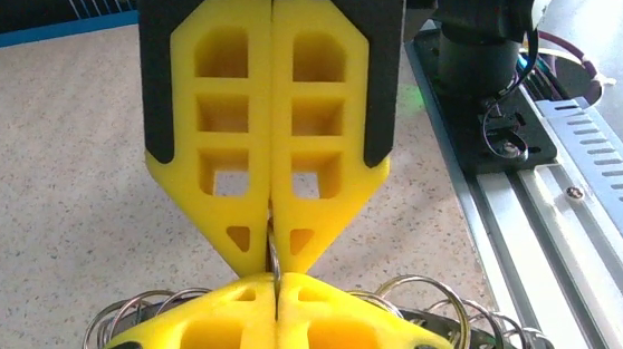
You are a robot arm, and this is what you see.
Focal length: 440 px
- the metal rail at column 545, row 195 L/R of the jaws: right
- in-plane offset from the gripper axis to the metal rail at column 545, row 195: 19.1 centimeters to the right and 10.3 centimeters down
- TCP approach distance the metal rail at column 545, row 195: 19.2 centimeters
